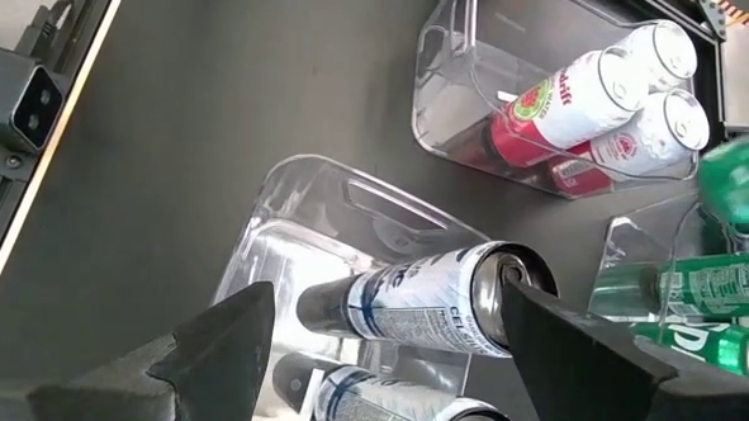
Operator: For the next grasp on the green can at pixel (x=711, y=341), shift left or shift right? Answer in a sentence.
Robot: That's right.
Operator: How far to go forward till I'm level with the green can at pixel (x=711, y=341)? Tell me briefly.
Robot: Close to 0.179 metres.
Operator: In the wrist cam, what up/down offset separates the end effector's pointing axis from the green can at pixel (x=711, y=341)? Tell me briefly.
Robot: About 0.144 metres down.
